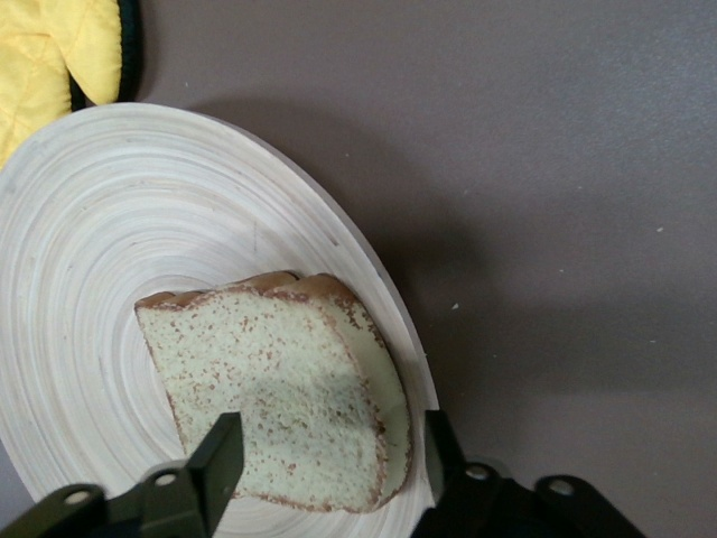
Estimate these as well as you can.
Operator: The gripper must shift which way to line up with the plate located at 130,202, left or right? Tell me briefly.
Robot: Left, no doubt.
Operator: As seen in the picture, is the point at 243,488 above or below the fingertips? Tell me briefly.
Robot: The point at 243,488 appears below the fingertips in the picture.
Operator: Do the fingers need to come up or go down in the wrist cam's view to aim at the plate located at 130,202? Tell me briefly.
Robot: Up.
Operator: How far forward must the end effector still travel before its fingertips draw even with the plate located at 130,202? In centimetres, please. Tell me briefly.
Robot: 6.9 cm more.
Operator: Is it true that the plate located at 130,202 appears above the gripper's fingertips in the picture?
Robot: Yes.
